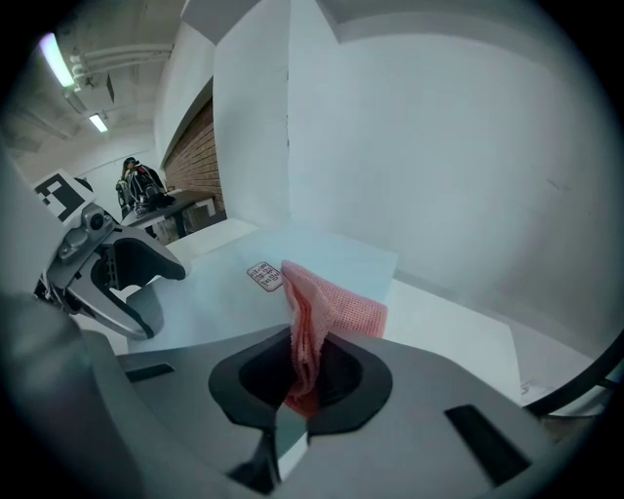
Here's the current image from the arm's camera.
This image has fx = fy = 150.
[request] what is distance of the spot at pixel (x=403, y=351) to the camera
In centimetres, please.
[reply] 6.1
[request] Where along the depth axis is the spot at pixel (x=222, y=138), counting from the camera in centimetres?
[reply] 38.1
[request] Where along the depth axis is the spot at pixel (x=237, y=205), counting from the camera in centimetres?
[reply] 47.8
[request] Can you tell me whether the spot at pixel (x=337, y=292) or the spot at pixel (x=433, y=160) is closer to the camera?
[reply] spot at pixel (x=337, y=292)
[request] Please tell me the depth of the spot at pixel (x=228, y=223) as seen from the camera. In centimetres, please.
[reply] 45.6
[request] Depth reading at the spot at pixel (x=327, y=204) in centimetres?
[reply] 43.8
